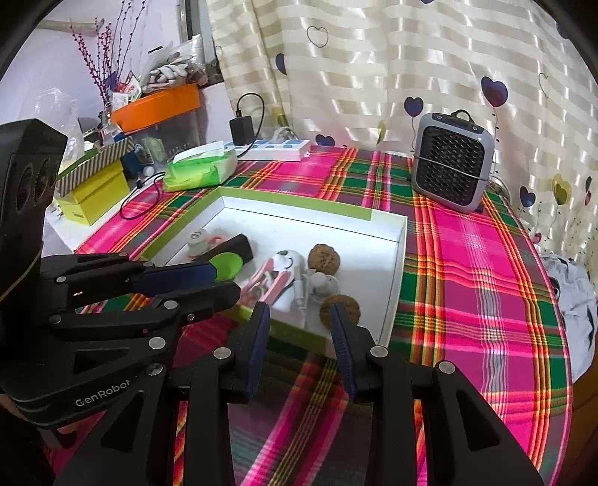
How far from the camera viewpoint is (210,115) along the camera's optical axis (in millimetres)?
558

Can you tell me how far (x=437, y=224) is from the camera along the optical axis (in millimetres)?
261

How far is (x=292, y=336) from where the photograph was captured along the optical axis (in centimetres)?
15.4

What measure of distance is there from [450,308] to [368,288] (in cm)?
8.3

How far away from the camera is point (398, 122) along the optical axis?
38.5 centimetres

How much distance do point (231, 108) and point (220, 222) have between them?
43.5cm

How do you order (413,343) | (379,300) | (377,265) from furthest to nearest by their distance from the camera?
1. (377,265)
2. (379,300)
3. (413,343)

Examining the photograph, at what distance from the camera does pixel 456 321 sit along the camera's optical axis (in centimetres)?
16.0

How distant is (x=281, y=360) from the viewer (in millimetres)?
157

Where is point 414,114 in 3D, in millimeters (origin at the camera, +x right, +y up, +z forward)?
(233, 274, 359)

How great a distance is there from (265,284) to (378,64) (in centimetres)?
46.2

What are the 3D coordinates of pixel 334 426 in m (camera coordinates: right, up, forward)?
(0.024, -0.115, 0.117)

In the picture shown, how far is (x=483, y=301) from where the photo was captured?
169 mm

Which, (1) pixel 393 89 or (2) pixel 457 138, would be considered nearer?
(2) pixel 457 138

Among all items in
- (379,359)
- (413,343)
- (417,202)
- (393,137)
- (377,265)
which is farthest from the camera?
(393,137)

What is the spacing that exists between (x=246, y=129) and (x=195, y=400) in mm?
518

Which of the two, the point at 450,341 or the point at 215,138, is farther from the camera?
the point at 215,138

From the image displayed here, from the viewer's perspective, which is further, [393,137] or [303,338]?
[393,137]

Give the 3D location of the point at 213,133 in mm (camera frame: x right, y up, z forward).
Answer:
(-254, 354, 597)

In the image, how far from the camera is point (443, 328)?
158 millimetres

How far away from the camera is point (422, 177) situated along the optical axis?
291 millimetres

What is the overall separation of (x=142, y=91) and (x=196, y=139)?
0.792 feet

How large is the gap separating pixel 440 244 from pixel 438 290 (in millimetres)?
71
